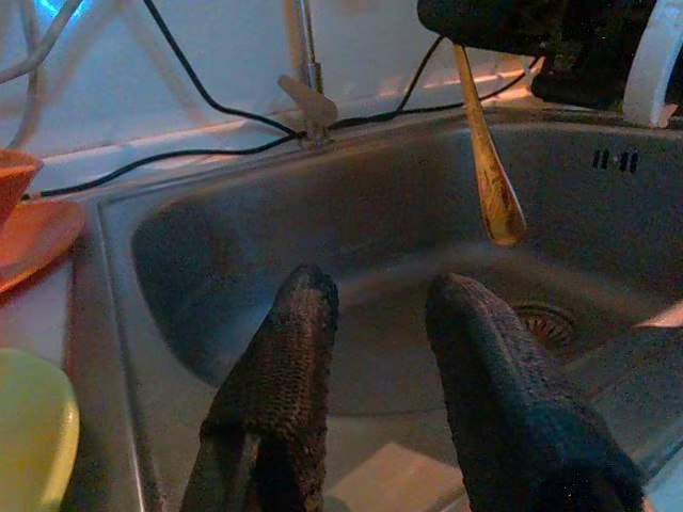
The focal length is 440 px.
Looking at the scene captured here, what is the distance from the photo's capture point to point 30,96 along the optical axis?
15.84 inches

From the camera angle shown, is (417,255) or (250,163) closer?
(250,163)

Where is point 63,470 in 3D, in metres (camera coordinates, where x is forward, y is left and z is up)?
(0.114, 0.076, -0.056)

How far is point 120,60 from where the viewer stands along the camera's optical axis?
1.396 ft

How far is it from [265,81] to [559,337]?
0.431 meters

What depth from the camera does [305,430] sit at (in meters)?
0.061

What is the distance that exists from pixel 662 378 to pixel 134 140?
486 mm

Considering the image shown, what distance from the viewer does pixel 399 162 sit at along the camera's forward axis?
517 millimetres

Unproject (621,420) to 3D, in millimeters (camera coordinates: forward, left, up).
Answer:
(129, -81, -48)

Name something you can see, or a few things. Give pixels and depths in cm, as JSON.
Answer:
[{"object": "drain", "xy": [546, 324], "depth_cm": 47.3}]

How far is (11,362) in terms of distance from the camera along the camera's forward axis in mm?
161

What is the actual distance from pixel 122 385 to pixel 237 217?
0.951 ft

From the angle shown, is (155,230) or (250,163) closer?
(155,230)

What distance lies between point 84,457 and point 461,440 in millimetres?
116

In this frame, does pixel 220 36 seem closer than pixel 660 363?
No

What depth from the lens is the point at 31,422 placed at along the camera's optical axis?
131 millimetres

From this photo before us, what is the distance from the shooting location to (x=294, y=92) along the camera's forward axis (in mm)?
442

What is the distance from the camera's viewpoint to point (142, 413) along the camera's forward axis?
5.74 inches
